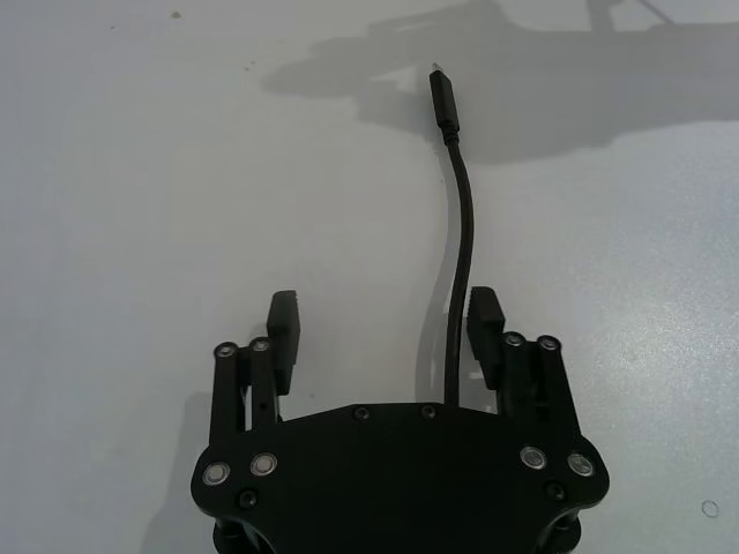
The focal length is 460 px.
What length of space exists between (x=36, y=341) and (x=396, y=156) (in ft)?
0.579

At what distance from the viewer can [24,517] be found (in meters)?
0.149

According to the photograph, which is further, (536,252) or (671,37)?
(671,37)

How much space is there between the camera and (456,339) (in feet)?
0.566

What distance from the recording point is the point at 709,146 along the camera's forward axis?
0.238 metres

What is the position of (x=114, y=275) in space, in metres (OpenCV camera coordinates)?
(-0.107, -0.001, 0.190)

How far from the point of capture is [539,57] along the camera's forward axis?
10.37 inches

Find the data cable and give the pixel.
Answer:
[463,218]

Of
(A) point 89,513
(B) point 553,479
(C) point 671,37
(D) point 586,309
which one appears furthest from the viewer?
(C) point 671,37

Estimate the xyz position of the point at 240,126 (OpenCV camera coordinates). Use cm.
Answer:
(-6.6, -7.9, 23.4)

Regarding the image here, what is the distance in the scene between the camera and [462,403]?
0.172 m

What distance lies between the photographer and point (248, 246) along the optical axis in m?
0.199

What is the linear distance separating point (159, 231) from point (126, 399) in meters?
0.074

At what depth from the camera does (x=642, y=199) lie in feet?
0.728

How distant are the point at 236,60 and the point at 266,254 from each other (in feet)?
0.452

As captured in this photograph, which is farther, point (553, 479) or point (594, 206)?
point (594, 206)

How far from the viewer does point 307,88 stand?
0.254 meters
